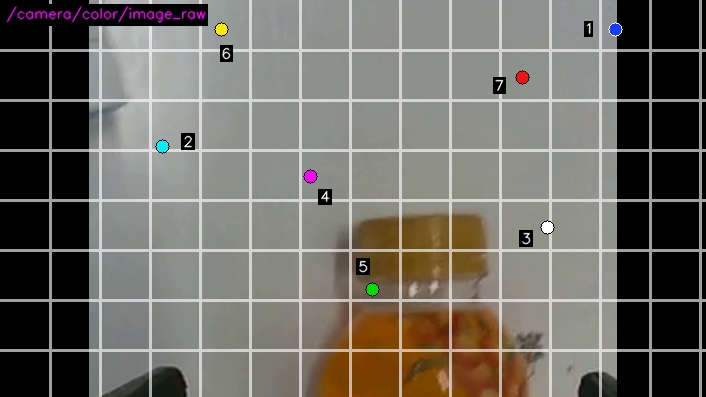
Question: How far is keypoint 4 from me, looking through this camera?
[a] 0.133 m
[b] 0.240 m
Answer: b

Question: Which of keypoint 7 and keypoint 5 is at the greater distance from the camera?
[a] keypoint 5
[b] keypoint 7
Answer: b

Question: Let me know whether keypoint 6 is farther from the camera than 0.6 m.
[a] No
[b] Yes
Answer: a

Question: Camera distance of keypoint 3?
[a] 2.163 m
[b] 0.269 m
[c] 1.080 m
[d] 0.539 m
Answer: b

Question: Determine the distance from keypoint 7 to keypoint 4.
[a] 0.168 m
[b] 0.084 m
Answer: b

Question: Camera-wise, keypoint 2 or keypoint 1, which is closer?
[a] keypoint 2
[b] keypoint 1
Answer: a

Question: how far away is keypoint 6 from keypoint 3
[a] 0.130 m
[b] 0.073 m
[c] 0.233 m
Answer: a

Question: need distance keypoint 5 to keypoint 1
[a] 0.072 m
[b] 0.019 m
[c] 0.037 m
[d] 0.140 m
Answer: d

